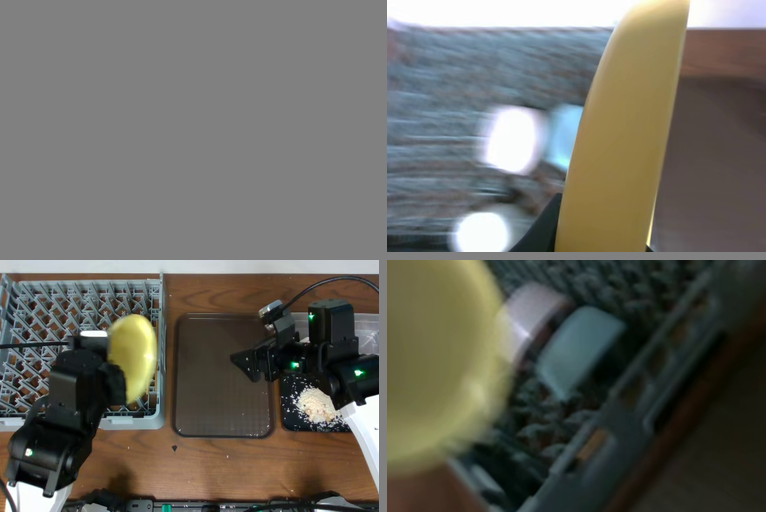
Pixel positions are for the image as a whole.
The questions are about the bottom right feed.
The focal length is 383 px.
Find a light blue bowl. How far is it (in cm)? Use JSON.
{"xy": [578, 346], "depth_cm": 39.2}
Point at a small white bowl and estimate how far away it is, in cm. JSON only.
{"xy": [535, 306], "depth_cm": 45.2}
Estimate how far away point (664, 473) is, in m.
0.424
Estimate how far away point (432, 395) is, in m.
0.298
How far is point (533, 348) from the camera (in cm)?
45.7
